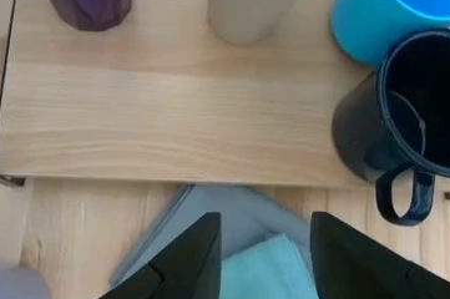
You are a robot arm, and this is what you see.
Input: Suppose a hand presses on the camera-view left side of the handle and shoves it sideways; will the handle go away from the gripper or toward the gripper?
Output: Away from the gripper
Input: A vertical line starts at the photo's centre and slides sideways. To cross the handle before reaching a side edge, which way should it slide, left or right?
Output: Right
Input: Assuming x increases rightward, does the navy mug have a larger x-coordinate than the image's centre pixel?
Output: Yes
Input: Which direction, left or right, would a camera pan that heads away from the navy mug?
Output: Left
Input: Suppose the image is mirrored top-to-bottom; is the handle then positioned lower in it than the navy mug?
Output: No
